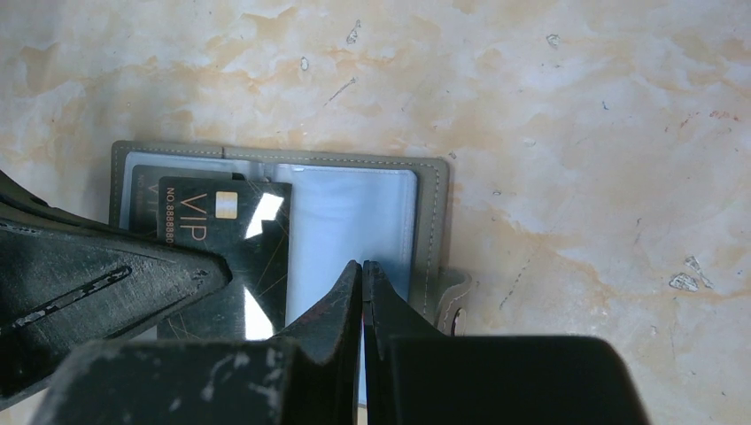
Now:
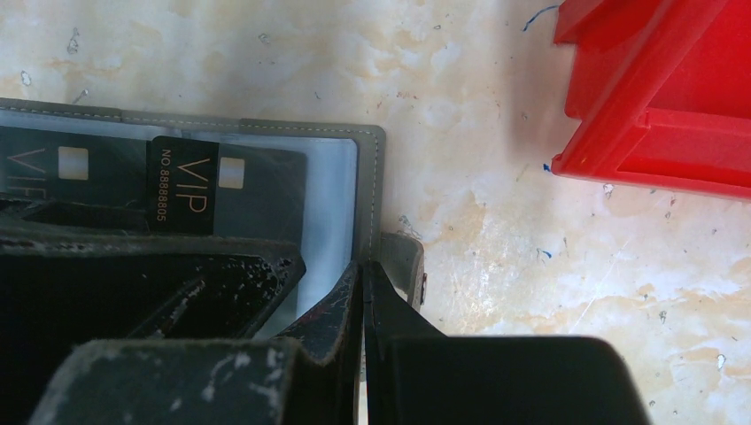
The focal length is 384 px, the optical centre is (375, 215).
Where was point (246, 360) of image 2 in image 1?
on the gripper
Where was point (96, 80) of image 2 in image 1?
[367, 69]
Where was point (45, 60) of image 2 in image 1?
[324, 48]
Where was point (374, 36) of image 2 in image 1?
[691, 44]
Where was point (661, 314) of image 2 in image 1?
out of view
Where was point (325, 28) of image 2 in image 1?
[628, 33]
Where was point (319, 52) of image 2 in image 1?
[616, 59]
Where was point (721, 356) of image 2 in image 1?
out of view
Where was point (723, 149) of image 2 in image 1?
out of view
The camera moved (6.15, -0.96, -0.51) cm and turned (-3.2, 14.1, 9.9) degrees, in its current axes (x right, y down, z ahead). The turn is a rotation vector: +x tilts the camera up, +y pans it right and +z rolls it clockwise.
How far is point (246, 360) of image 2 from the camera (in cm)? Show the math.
In image 1: it moves with the camera, so can't triangulate
Depth by eye ~ 3.2 cm
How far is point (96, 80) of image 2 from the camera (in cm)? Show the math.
In image 1: (367, 69)
Lens distortion: small
With the camera's turn undone = (367, 69) rotated by (3.2, -14.1, -9.9) degrees = (240, 49)
Parallax in x = 240 - 96 = 144 px
Pixels from centre = 240 - 375 = -135 px
Depth = (focal length * move right - pixels from centre * move ahead) / parallax = (384 * 6.15 - (-135) * (-0.51)) / 144 = (2361.6 - 68.85) / 144 = 2292.75 / 144 = 15.9 cm
